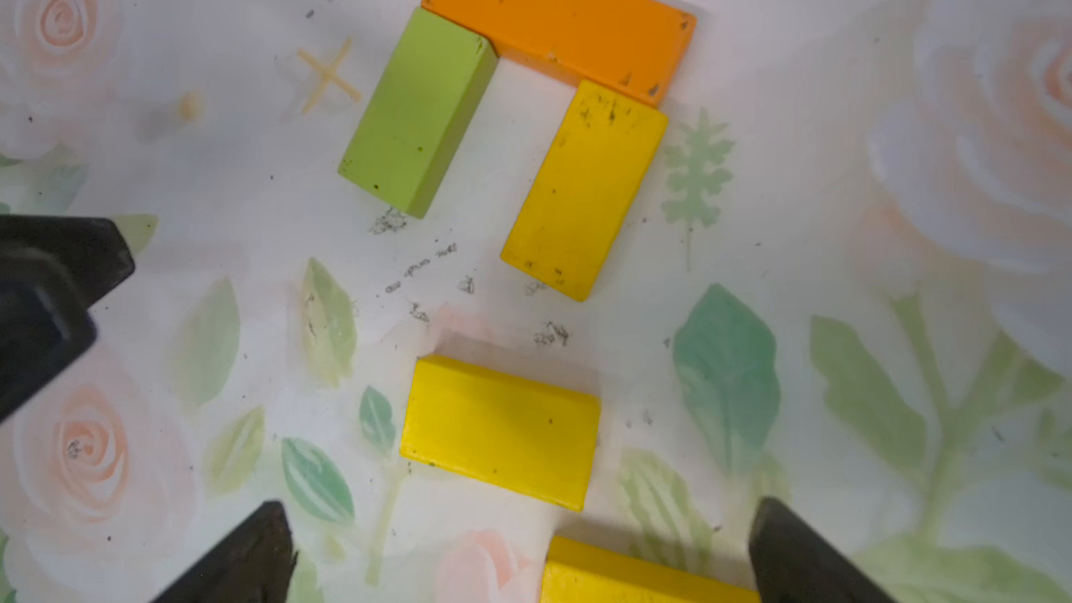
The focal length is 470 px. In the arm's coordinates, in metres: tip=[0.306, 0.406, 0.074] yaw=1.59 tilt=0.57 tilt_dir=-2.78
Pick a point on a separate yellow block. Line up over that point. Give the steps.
Separate yellow block: pixel (617, 601)
Spot straight below the gripper: (557, 434)
Gap right in the picture ≈ 0.017 m
Gap up in the picture ≈ -0.041 m
Picture right, in the arm's axes = (cos(yaw), sin(yaw)) = (cos(1.59), sin(1.59)) = (-0.019, 1.000)
Picture up, in the arm's axes = (-sin(yaw), cos(yaw)) = (-1.000, -0.019)
Move = gap right × picture right + gap up × picture up = 0.017 × (-0.019, 1.000) + (-0.041) × (-1.000, -0.019) = (0.041, 0.018) m
Goal = tip + move = (0.306, 0.406) + (0.041, 0.018) = (0.347, 0.424) m
Distance to move = √(0.041² + 0.018²) = 0.045 m
Lined up before moving (within 0.02 m)? 0.045 ≥ 0.02, so no
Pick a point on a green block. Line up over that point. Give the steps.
Green block: pixel (440, 68)
Spot straight below the gripper: (557, 434)
Gap right in the picture ≈ -0.038 m
Gap up in the picture ≈ 0.109 m
Picture right, in the arm's axes = (cos(yaw), sin(yaw)) = (cos(1.59), sin(1.59)) = (-0.019, 1.000)
Picture up, in the arm's axes = (-sin(yaw), cos(yaw)) = (-1.000, -0.019)
Move = gap right × picture right + gap up × picture up = -0.038 × (-0.019, 1.000) + 0.109 × (-1.000, -0.019) = (-0.108, -0.040) m
Goal = tip + move = (0.306, 0.406) + (-0.108, -0.040) = (0.198, 0.366) m
Distance to move = √((-0.108)² + (-0.040)²) = 0.115 m
Lined up before moving (within 0.02 m)? 0.115 ≥ 0.02, so no
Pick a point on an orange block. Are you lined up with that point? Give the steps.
Orange block: pixel (561, 22)
Spot straight below the gripper: (557, 434)
Gap right in the picture ≈ 0.002 m
Gap up in the picture ≈ 0.119 m
Picture right, in the arm's axes = (cos(yaw), sin(yaw)) = (cos(1.59), sin(1.59)) = (-0.019, 1.000)
Picture up, in the arm's axes = (-sin(yaw), cos(yaw)) = (-1.000, -0.019)
Move = gap right × picture right + gap up × picture up = 0.002 × (-0.019, 1.000) + 0.119 × (-1.000, -0.019) = (-0.119, 0.000) m
Goal = tip + move = (0.306, 0.406) + (-0.119, 0.000) = (0.187, 0.406) m
Distance to move = √((-0.119)² + 0.000²) = 0.119 m
Lined up (within 0.02 m)? 0.119 ≥ 0.02, so no
